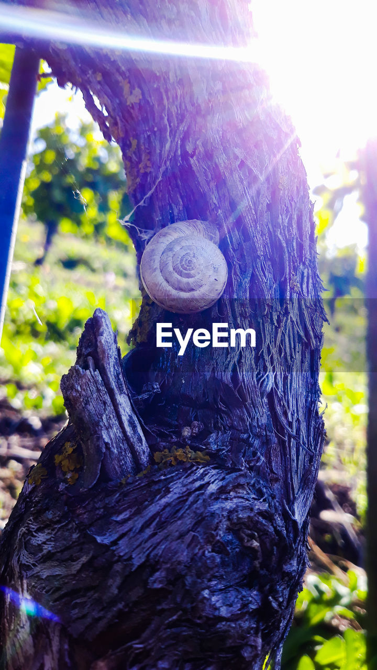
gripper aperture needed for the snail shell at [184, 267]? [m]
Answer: 0.019 meters
